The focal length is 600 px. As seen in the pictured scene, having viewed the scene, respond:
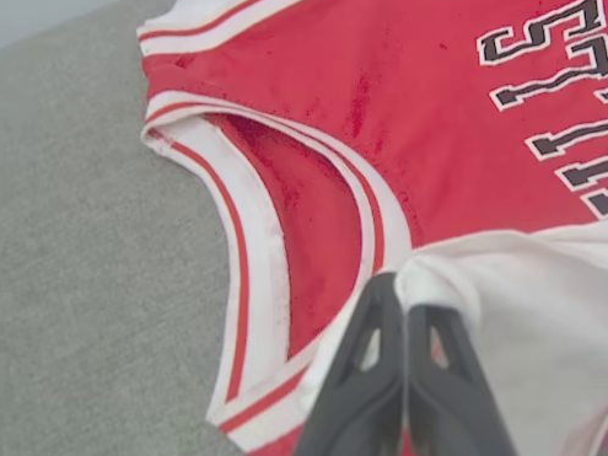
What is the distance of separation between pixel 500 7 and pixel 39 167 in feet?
0.778

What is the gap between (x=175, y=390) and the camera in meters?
0.214

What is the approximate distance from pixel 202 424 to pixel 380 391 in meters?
0.139

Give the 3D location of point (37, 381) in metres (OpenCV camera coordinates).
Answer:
(-0.091, 0.054, 0.229)

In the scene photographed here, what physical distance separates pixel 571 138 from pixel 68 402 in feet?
0.699

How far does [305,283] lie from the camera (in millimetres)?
223

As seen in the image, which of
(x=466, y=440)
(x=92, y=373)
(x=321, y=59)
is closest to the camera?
(x=466, y=440)

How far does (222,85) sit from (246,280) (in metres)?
0.115

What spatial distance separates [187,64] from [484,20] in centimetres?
15.1

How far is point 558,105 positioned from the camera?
250 millimetres

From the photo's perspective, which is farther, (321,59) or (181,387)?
(321,59)

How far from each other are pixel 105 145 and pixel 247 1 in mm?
103

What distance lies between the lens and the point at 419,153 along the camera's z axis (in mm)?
247

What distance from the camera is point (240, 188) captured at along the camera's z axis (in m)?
0.260

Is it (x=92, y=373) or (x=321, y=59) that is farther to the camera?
(x=321, y=59)

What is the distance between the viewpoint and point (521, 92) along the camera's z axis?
260mm

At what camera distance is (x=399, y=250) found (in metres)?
0.218

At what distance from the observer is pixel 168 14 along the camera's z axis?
346 millimetres

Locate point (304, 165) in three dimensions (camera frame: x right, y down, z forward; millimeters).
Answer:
(1, -26, 259)

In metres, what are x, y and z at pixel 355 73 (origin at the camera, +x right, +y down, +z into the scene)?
(0.025, -0.074, 0.289)

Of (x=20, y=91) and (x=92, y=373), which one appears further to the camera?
(x=20, y=91)

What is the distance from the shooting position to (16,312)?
0.253 meters

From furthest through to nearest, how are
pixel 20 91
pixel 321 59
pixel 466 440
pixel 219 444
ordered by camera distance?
pixel 20 91
pixel 321 59
pixel 219 444
pixel 466 440
